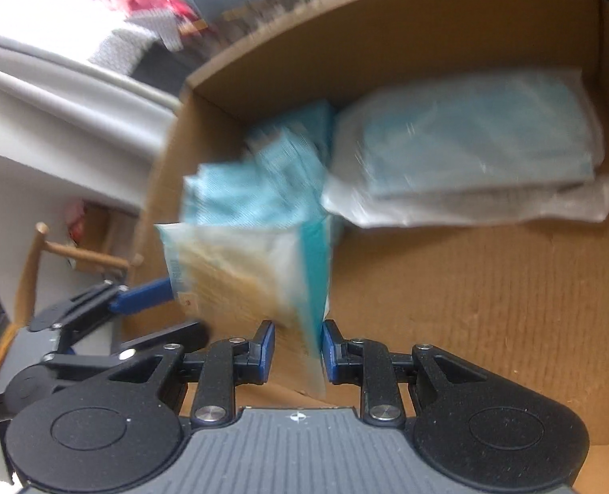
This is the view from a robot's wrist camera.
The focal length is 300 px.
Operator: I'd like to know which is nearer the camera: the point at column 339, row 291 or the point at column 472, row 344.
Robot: Comparing the point at column 339, row 291 and the point at column 472, row 344, the smaller distance from the camera belongs to the point at column 472, row 344.
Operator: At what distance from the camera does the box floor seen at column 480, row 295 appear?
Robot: The depth at the box floor seen at column 480, row 295 is 157mm.
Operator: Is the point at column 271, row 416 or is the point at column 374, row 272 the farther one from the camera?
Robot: Of the pair the point at column 271, row 416 and the point at column 374, row 272, the one farther out is the point at column 374, row 272.
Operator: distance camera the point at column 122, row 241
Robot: The distance from the camera to the point at column 122, row 241 is 1173mm.
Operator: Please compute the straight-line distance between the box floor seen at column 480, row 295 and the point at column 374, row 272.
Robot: As the crow flies, the box floor seen at column 480, row 295 to the point at column 374, row 272 is 76mm.
